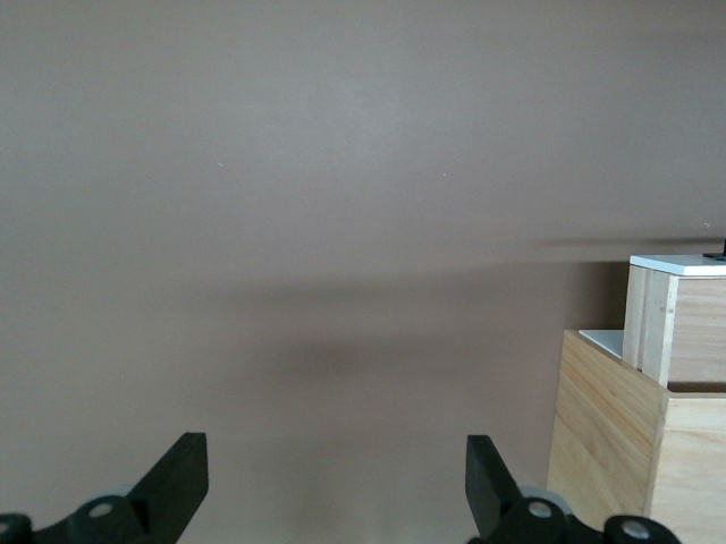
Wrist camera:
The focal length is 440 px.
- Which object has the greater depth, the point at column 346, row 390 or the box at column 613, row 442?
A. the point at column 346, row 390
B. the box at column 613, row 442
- A. the point at column 346, row 390
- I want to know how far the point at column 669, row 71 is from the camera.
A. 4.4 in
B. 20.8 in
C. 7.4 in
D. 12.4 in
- B. 20.8 in
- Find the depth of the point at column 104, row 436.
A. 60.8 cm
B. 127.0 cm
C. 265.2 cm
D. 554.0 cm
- A. 60.8 cm
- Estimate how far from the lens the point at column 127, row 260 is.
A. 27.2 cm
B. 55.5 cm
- B. 55.5 cm
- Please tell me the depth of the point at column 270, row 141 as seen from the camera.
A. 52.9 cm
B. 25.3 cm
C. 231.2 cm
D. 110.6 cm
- A. 52.9 cm
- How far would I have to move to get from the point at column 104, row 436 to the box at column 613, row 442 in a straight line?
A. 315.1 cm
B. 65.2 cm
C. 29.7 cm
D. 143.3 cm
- B. 65.2 cm
